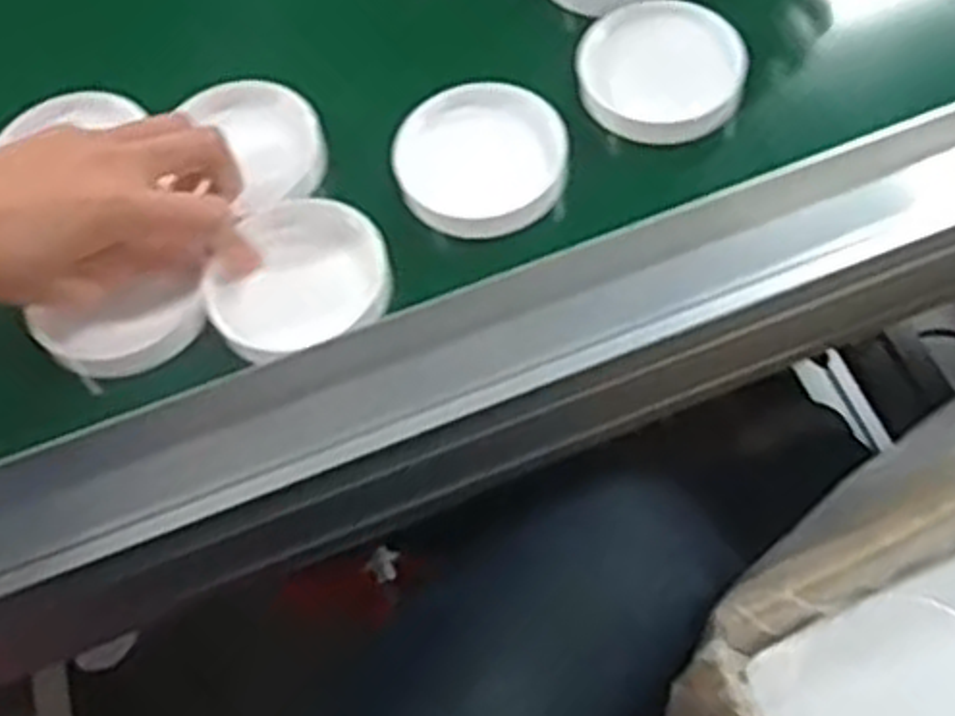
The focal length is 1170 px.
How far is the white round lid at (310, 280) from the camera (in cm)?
51.7
